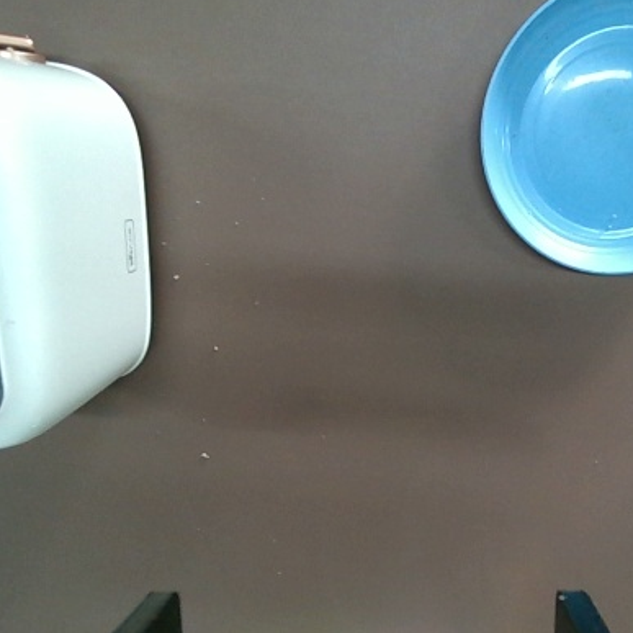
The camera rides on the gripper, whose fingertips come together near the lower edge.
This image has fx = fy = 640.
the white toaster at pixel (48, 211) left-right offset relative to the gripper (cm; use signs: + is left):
19.2
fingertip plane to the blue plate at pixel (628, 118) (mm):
305
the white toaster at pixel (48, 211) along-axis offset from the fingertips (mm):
197
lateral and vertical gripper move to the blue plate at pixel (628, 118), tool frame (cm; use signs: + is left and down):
[-16.5, -21.2]
